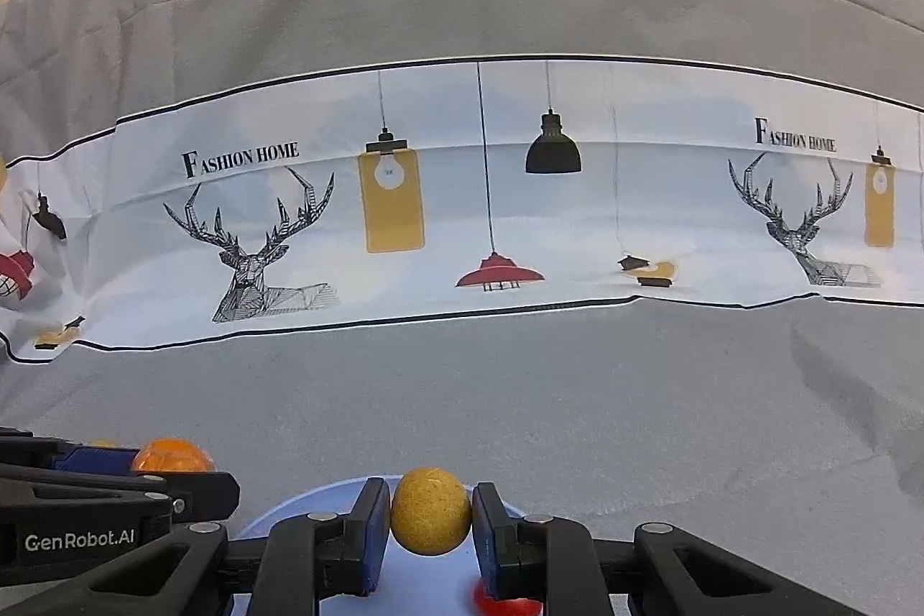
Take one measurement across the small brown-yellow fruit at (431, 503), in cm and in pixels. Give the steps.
Actual span ≈ 2.3 cm
Edges: (431, 468), (431, 555)
Span in pixels = 555 - 468 = 87 px
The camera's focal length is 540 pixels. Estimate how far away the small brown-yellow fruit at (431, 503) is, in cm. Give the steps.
Distance from the camera = focal length × actual span / span in pixels = 540 × 2.3 / 87 = 14.3 cm
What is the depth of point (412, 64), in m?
0.47
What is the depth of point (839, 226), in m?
0.51
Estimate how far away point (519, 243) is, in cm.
53.6
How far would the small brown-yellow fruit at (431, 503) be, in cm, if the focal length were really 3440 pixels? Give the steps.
Distance from the camera = focal length × actual span / span in pixels = 3440 × 2.3 / 87 = 90.9 cm
